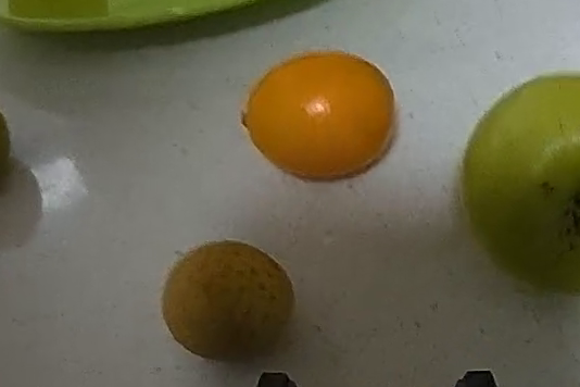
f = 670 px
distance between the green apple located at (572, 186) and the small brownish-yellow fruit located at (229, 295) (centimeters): 7.2
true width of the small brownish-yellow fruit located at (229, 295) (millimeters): 28
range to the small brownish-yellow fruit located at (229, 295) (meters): 0.133
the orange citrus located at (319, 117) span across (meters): 0.038
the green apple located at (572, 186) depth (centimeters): 12.9
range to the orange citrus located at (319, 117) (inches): 6.3
